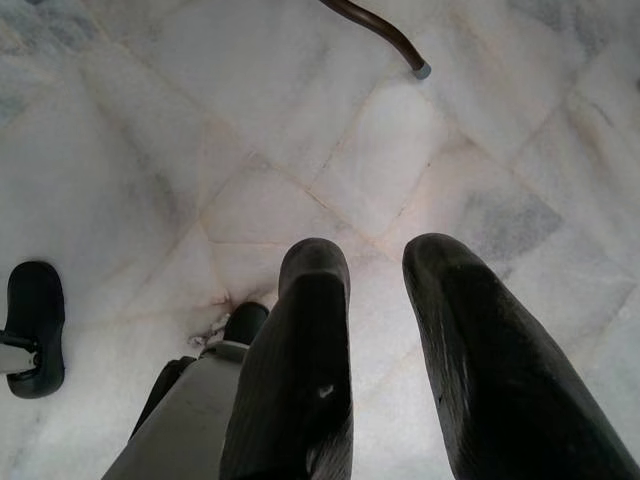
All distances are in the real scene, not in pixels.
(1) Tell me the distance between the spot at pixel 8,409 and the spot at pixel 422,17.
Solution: The straight-line distance between the spot at pixel 8,409 and the spot at pixel 422,17 is 36 in.
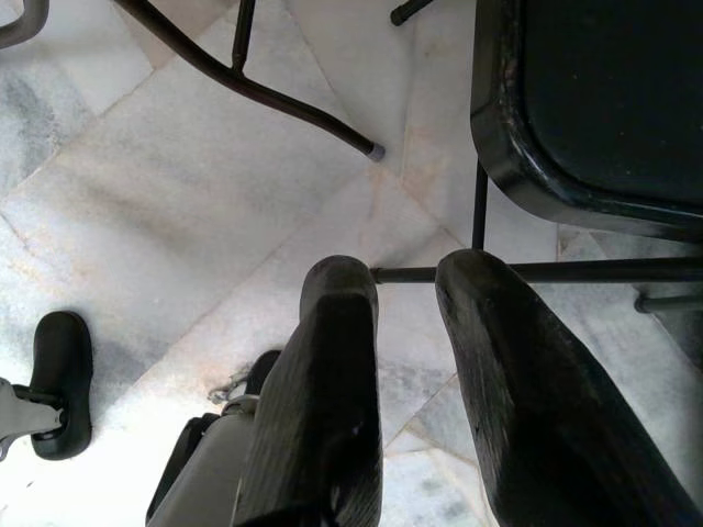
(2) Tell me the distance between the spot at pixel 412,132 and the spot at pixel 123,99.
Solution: The straight-line distance between the spot at pixel 412,132 and the spot at pixel 123,99 is 17 in.
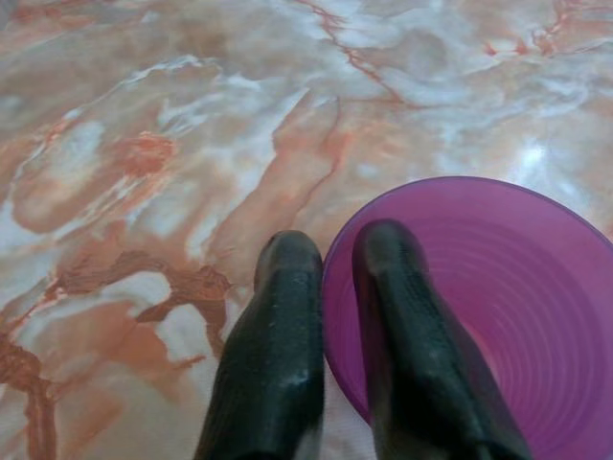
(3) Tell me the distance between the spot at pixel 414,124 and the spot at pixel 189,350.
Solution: The straight-line distance between the spot at pixel 414,124 and the spot at pixel 189,350 is 8 in.
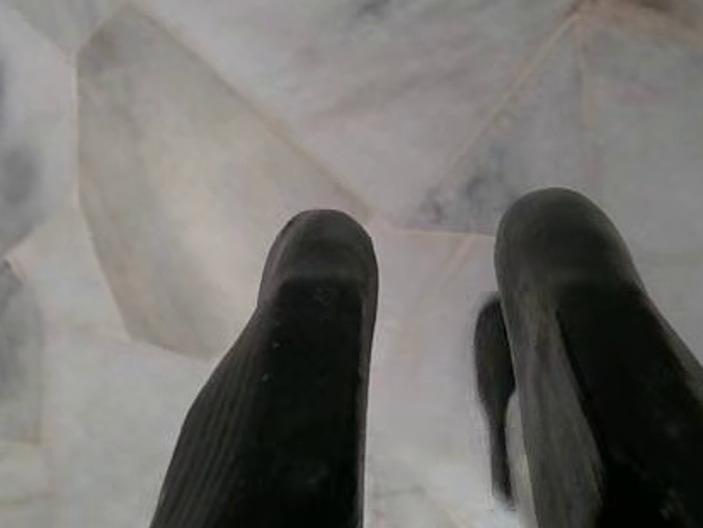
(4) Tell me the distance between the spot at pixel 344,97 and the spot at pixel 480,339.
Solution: The straight-line distance between the spot at pixel 344,97 and the spot at pixel 480,339 is 11 in.
